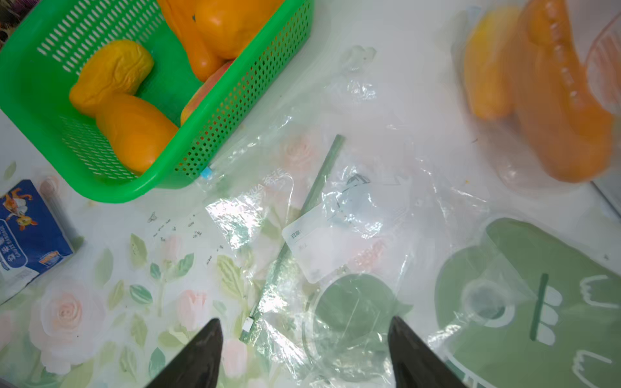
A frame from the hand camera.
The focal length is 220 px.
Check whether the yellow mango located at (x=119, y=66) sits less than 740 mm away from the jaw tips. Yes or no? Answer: Yes.
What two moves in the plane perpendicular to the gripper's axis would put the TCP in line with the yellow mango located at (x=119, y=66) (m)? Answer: 0.251 m left and 0.110 m up.
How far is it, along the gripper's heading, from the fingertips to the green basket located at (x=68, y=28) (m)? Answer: 0.269 m.
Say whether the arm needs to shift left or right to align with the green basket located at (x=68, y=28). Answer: Left.
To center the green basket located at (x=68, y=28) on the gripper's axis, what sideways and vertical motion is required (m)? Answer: 0.299 m left and 0.149 m up.
